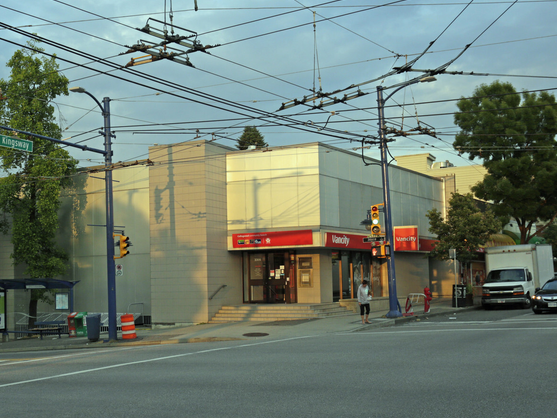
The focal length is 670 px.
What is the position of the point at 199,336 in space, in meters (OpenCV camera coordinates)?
(-2.95, 4.76, 24.78)

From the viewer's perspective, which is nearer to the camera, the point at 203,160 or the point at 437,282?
the point at 203,160

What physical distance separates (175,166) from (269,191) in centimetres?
480

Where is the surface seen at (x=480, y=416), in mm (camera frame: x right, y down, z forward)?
(2446, 2544, 8465)

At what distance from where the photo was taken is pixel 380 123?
96.7 ft

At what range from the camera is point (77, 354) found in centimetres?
2054

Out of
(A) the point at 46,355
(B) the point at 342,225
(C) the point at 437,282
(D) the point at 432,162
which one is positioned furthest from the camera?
(D) the point at 432,162

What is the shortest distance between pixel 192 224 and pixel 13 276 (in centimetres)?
1187

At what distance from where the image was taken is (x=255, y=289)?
113ft

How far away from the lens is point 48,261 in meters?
32.5

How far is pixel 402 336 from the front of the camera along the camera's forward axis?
67.5ft

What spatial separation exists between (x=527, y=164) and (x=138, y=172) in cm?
2716

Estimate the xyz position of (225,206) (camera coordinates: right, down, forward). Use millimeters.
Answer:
(-2673, -131, 33943)

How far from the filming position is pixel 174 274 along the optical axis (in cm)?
3232

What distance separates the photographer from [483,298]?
36.3m

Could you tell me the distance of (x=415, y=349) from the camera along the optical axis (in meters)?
16.6

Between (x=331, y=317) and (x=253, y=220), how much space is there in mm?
6173

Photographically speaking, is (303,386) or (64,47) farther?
(64,47)

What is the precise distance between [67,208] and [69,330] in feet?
29.2

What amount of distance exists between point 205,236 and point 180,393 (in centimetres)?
2130

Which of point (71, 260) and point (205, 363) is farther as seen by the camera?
point (71, 260)

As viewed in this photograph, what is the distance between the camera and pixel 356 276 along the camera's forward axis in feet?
123

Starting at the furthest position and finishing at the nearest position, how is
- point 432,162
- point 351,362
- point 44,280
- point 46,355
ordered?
point 432,162, point 44,280, point 46,355, point 351,362
